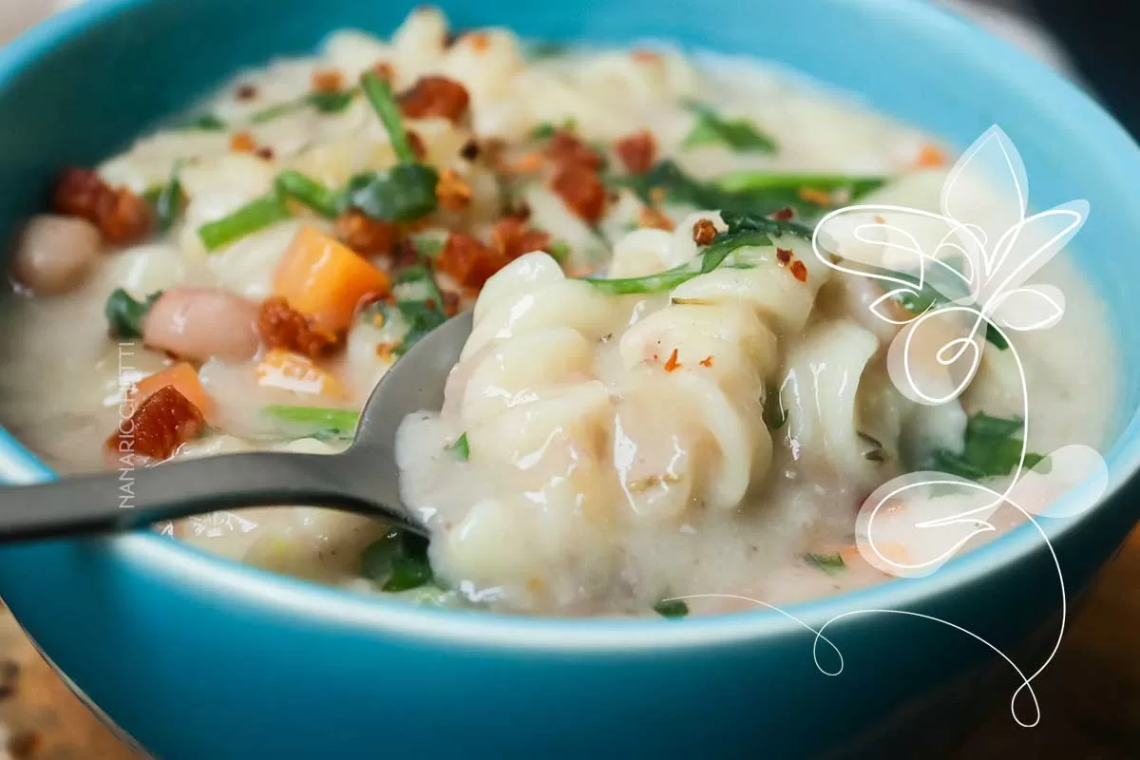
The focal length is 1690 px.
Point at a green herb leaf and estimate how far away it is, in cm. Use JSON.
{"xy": [747, 189], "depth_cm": 24.3}
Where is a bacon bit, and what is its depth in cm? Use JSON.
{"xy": [159, 425], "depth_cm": 19.0}
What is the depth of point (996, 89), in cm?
23.4
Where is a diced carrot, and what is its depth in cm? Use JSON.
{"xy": [326, 279], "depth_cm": 21.4}
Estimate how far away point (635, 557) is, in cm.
16.8
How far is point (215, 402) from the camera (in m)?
0.203
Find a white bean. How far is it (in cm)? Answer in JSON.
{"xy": [203, 325], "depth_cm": 20.9}
